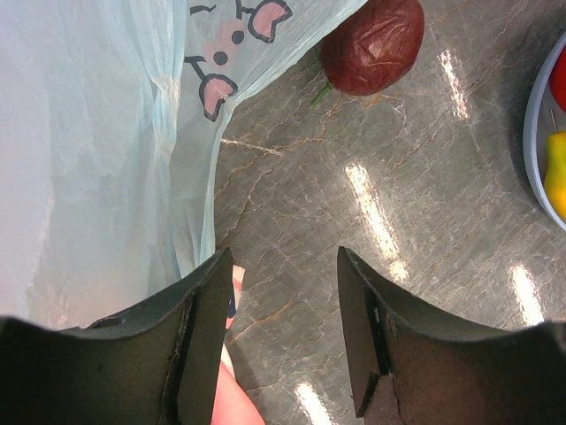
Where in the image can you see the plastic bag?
(88,159)

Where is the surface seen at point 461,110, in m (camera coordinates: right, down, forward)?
(0.132, -0.079, 0.263)

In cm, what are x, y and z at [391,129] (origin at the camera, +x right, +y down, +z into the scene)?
(7.7, -6.3, 25.8)

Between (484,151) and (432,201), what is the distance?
5.7 cm

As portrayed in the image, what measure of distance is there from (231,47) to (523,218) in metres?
0.272

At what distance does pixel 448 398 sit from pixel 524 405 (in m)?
0.018

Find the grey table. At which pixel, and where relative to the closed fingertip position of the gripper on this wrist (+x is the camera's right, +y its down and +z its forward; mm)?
(398,221), offset (89, -13, 125)

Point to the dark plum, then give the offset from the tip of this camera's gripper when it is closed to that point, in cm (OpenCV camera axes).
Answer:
(371, 44), offset (4.8, -11.3, 4.3)

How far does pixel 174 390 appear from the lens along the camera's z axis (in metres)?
0.075

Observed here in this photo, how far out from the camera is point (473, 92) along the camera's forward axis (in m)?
0.261

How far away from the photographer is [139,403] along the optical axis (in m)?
0.062

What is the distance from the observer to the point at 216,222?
254mm

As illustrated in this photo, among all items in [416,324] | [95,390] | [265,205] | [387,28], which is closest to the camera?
[95,390]

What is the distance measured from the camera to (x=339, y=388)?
0.299m

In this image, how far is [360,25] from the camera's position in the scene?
191 millimetres

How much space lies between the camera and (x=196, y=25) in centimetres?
16.4

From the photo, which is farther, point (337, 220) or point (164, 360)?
point (337, 220)

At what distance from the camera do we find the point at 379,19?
18.9cm

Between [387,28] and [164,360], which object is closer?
[164,360]
